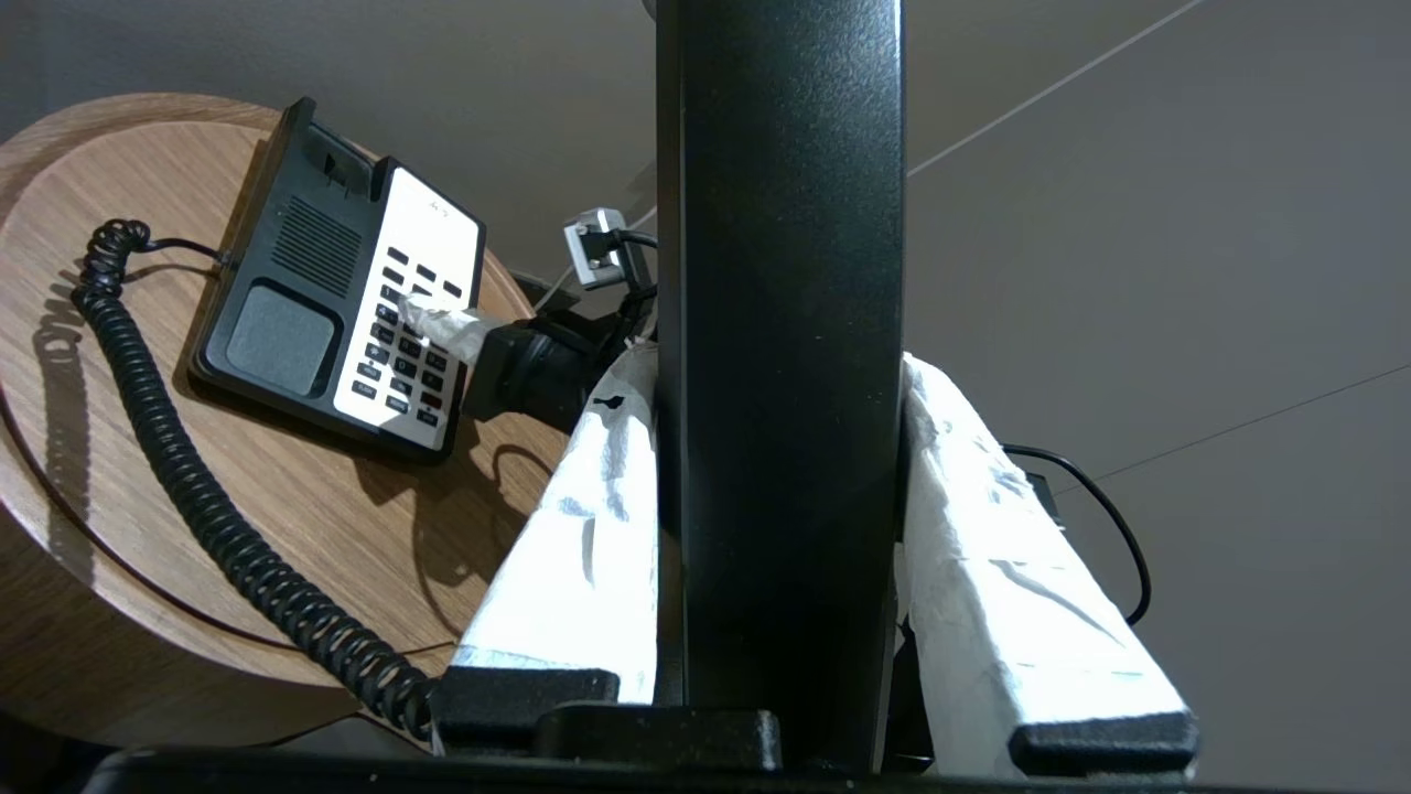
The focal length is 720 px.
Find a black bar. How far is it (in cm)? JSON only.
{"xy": [781, 167], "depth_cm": 11.2}
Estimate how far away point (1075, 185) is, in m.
0.972
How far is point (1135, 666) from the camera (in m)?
0.077
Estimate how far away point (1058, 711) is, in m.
0.072
